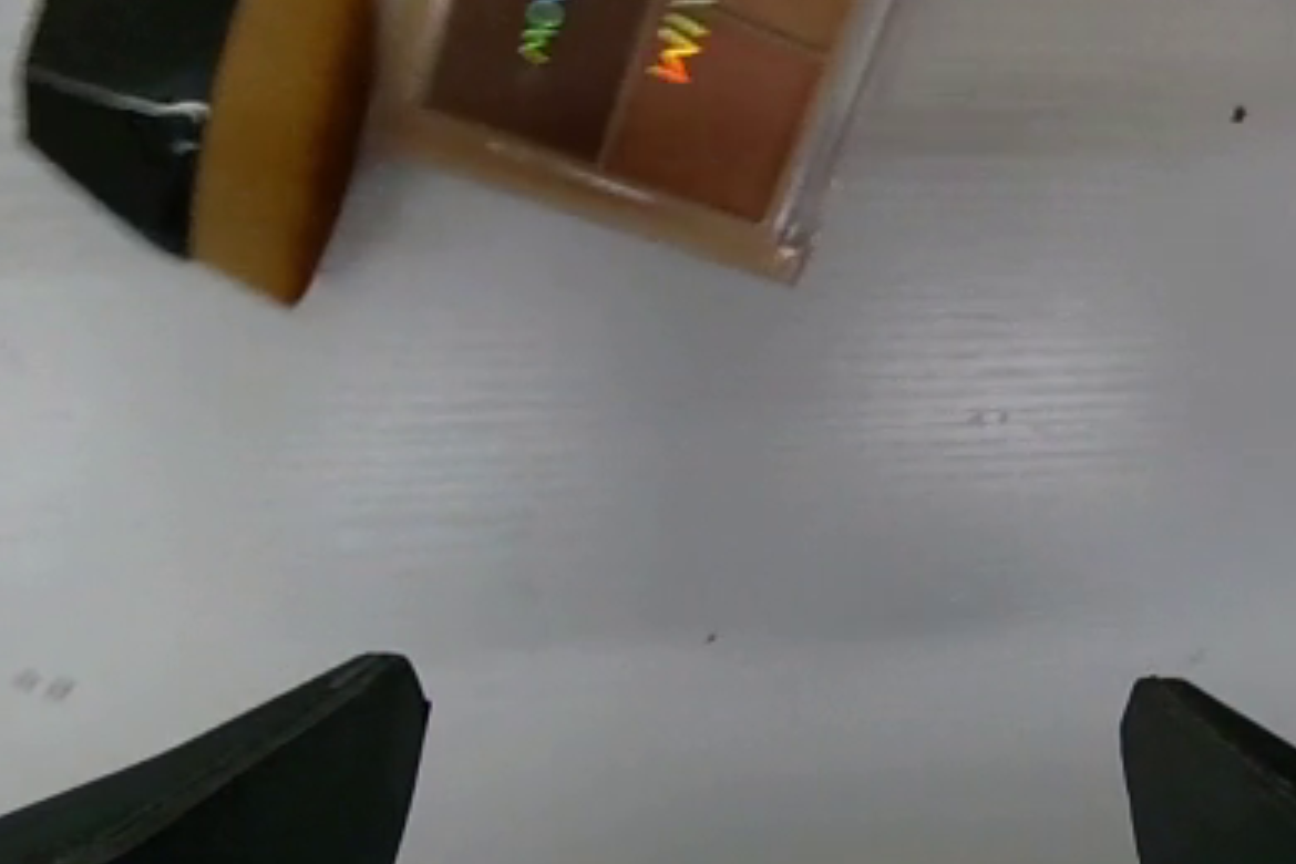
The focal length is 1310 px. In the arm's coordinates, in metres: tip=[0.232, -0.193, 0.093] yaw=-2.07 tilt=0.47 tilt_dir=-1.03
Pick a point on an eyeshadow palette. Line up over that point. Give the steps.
Eyeshadow palette: pixel (659, 101)
Where the gripper would land: (663, 422)
Offset right in the image ≈ 0.002 m
Offset up in the image ≈ 0.053 m
Image right, in the arm's axes = (cos(yaw), sin(yaw)) = (cos(-2.07), sin(-2.07)) = (-0.479, -0.878)
Image up, in the arm's axes = (-sin(yaw), cos(yaw)) = (0.878, -0.479)
Move = offset right · image right + offset up · image up = 0.002 · (-0.479, -0.878) + 0.053 · (0.878, -0.479) = (0.046, -0.027) m
Target = tip + move = (0.232, -0.193) + (0.046, -0.027) = (0.278, -0.220) m
Distance to move = √(0.046² + (-0.027)²) = 0.053 m
Lined up already (within 0.02 m)? 0.053 ≥ 0.02, so no
